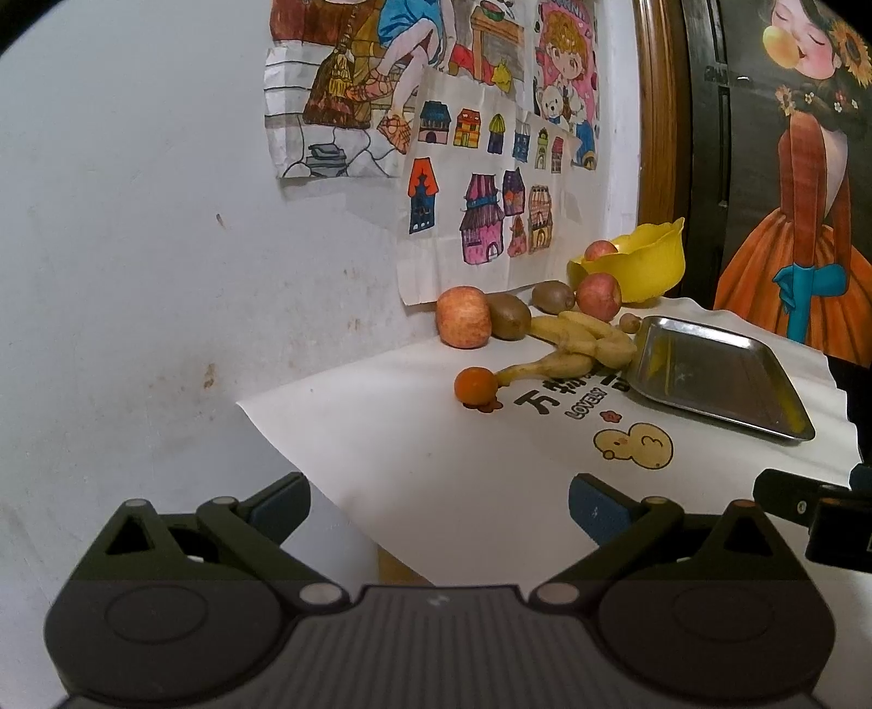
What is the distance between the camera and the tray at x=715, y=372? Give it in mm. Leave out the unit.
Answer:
396
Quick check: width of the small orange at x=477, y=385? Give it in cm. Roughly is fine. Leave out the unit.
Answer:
3
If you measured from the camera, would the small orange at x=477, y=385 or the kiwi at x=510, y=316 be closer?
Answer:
small orange
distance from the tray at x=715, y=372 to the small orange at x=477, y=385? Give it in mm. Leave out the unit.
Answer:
308
